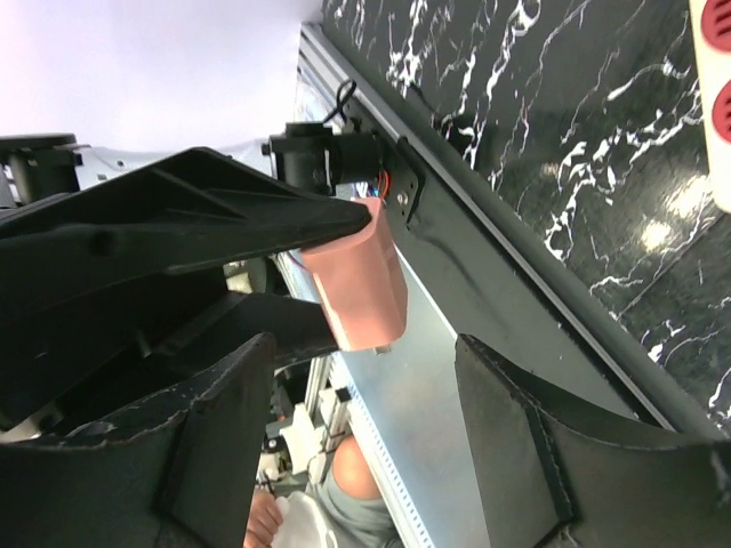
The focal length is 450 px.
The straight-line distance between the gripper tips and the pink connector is 2.1 centimetres.
